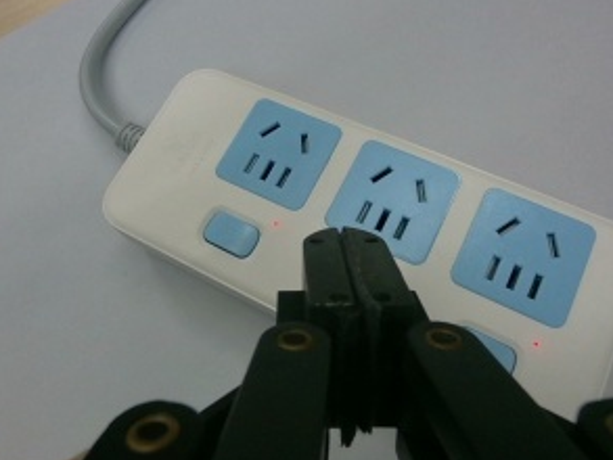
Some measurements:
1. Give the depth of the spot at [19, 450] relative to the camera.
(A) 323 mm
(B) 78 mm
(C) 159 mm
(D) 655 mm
(C) 159 mm
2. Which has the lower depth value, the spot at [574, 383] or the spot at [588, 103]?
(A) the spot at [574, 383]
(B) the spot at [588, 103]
(A) the spot at [574, 383]
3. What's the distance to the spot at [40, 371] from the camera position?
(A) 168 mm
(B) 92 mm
(A) 168 mm
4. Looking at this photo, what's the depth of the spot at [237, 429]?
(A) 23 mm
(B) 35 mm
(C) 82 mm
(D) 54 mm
(D) 54 mm
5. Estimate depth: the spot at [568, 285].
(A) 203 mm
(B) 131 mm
(B) 131 mm
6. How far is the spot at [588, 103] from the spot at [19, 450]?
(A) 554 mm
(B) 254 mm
(B) 254 mm
